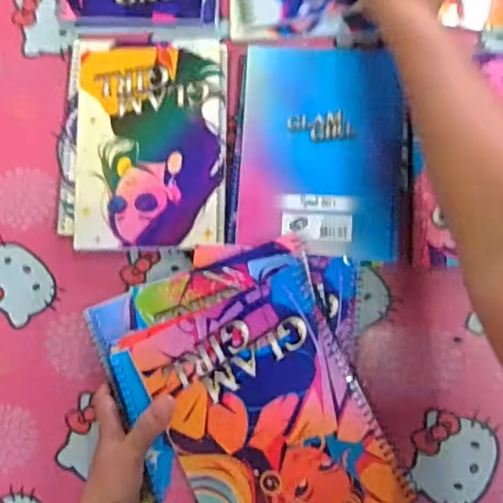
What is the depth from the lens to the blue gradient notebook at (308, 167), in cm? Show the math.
Edge pixels: (320, 49), (320, 254)
True size parallel to the image plane ≈ 19.1 cm
Size in the image = 254 − 49 = 205 px
Focal length ≈ 570 px
Distance from the camera = focal length × true size / size in the image = 570 × 19.1 / 205 = 53.1 cm
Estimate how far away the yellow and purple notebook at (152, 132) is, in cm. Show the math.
Edge pixels: (143, 45), (143, 248)
True size parallel to the image plane ≈ 19.9 cm
Size in the image = 248 − 45 = 203 px
Distance from the camera = focal length × true size / size in the image = 570 × 19.9 / 203 = 55.9 cm
